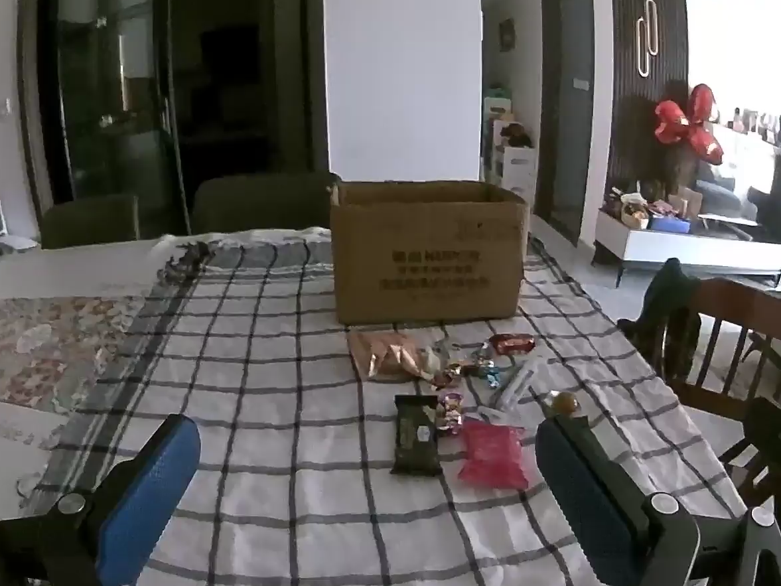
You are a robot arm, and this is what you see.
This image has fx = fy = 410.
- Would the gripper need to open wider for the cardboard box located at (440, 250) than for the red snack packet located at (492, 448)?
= yes
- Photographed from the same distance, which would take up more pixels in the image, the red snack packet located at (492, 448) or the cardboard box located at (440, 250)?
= the cardboard box
